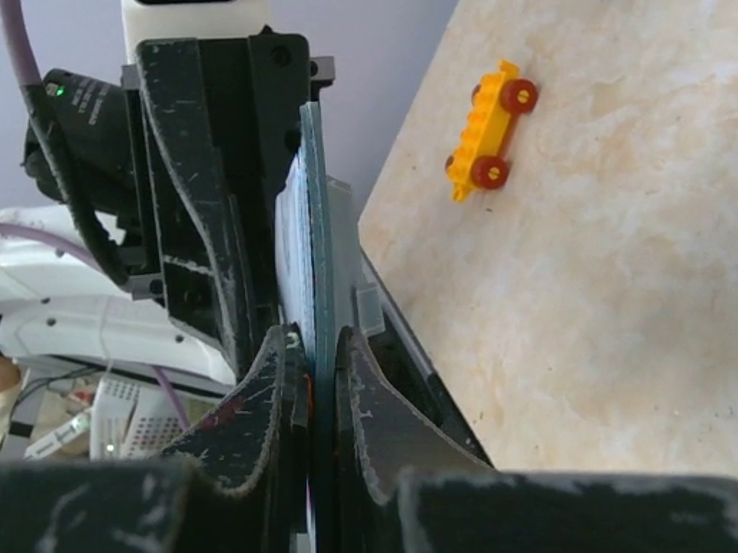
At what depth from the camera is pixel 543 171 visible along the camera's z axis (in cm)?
46.3

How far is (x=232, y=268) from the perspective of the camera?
0.18m

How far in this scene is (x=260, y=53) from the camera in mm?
213

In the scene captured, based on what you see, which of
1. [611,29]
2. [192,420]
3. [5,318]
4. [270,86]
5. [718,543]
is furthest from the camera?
[192,420]

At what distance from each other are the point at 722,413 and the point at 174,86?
274mm

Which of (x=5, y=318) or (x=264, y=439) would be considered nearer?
(x=264, y=439)

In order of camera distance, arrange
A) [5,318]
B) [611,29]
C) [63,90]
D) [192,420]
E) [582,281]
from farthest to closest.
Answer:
[192,420], [5,318], [611,29], [582,281], [63,90]

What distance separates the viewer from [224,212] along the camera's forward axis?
0.620 ft

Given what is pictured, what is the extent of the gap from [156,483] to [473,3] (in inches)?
27.25

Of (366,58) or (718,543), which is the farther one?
(366,58)

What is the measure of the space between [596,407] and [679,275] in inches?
3.38

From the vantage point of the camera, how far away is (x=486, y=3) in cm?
62.3

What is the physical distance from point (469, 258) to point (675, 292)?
0.21 m

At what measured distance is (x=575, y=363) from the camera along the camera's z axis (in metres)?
0.38

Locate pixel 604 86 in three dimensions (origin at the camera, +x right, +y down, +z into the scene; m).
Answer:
(0.161, -0.131, 0.427)

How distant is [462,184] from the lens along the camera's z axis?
0.51m

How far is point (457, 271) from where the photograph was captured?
1.742 ft

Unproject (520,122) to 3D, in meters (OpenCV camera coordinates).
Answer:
(0.123, -0.126, 0.506)

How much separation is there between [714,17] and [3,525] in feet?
1.39

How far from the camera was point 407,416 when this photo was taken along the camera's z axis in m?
0.09

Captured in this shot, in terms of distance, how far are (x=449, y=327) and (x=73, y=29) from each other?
0.51 m

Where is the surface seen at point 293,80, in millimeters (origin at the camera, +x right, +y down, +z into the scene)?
(-27, -69, 214)

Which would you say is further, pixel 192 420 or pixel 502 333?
pixel 192 420
